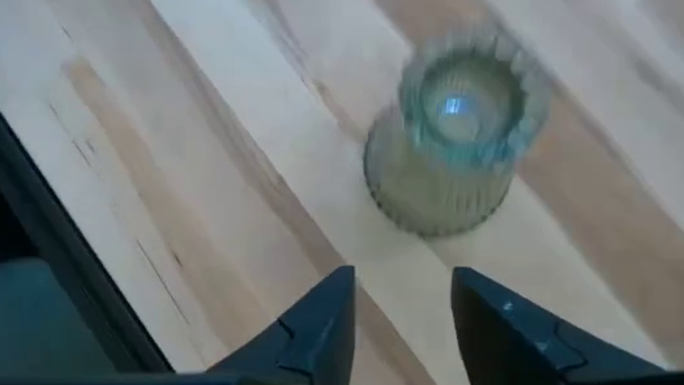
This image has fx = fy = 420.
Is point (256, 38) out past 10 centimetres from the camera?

yes

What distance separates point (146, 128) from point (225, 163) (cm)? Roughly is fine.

4 centimetres

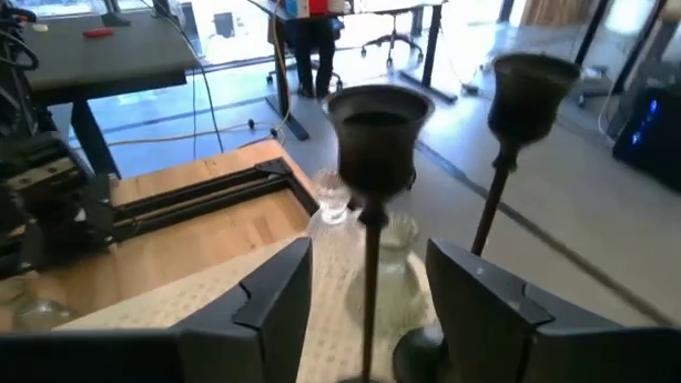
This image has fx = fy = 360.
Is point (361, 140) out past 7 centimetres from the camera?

yes

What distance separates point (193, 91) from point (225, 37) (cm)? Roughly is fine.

69 centimetres

